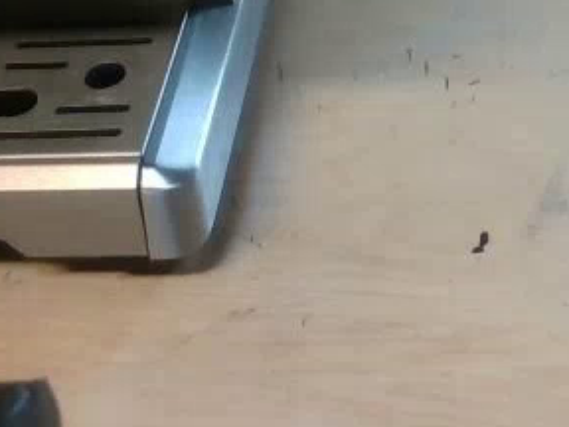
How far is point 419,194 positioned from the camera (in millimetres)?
560

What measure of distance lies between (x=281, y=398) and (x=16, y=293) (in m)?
0.139

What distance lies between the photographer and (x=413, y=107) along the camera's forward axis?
0.603m

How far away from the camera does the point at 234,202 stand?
576 mm

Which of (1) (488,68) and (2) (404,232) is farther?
(1) (488,68)

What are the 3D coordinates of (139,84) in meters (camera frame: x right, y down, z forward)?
(-0.066, -0.059, 0.556)

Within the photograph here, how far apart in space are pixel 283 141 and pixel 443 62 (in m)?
0.097

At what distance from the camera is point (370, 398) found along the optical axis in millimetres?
487

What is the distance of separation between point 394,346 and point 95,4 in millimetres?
232

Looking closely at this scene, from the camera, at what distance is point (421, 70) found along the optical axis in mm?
621

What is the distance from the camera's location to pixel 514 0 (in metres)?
0.649

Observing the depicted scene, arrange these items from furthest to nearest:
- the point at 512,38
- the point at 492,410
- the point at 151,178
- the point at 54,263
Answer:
1. the point at 512,38
2. the point at 54,263
3. the point at 151,178
4. the point at 492,410

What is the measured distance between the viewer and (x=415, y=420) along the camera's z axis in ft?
1.565

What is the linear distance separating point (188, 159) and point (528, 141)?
166 millimetres

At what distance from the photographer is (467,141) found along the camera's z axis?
58.0cm

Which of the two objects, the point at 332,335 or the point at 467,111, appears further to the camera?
the point at 467,111

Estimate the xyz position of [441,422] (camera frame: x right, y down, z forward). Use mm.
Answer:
(62, 82, 474)

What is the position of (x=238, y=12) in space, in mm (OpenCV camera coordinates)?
(-23, -98, 593)

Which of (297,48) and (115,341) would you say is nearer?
(115,341)

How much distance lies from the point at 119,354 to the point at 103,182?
0.073 meters

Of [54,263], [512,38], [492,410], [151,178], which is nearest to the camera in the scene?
[492,410]

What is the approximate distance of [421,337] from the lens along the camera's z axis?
1.654ft

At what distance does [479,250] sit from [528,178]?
0.162 feet
